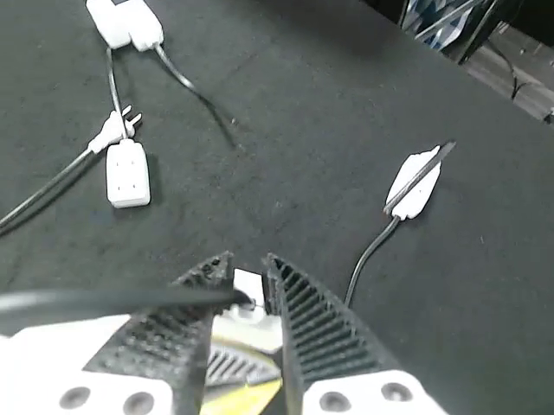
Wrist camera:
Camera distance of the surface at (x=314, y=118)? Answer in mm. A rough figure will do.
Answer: 377
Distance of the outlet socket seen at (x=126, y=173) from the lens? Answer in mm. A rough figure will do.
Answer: 322
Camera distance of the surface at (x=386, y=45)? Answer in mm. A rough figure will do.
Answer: 418
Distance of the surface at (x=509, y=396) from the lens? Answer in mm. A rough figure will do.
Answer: 292
